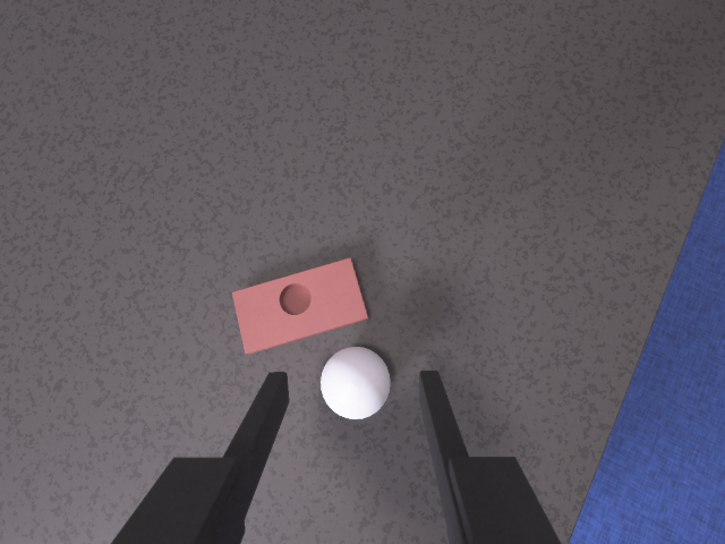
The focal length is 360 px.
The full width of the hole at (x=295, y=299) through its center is 2.2 cm.
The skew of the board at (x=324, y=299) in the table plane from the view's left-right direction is 16°.
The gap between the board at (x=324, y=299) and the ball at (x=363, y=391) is 1.6 cm.
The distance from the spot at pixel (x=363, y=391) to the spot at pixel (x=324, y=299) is 6.8 cm.
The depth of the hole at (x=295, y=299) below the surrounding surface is 0.9 cm.
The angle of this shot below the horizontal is 79°.
